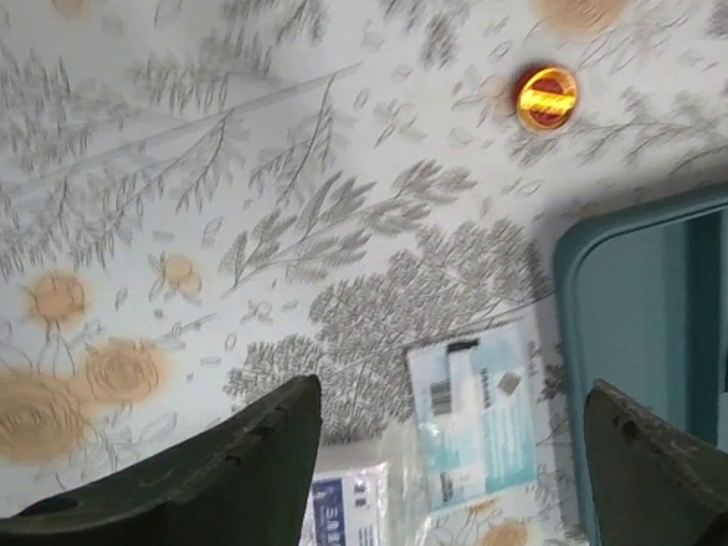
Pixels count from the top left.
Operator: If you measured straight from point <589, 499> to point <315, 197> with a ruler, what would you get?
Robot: 223mm
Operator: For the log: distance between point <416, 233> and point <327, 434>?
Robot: 106mm
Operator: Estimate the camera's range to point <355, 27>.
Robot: 236mm
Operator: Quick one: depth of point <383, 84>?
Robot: 244mm
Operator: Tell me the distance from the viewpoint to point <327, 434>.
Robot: 300mm
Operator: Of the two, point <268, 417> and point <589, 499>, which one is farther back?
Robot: Point <589, 499>
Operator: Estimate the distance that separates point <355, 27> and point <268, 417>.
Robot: 168mm
